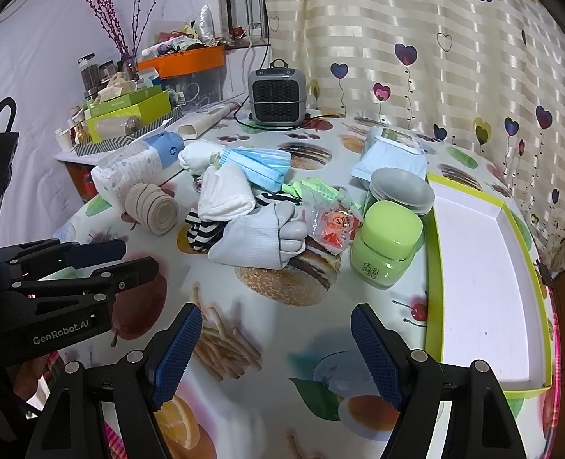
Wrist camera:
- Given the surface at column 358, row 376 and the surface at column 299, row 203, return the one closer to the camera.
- The surface at column 358, row 376 is in front.
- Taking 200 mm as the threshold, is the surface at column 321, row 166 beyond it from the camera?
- yes
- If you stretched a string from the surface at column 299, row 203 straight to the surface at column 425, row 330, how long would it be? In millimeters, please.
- Approximately 169 mm.
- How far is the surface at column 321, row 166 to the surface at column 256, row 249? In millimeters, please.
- Close to 210 mm.
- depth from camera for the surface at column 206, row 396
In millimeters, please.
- Estimated at 132 mm.
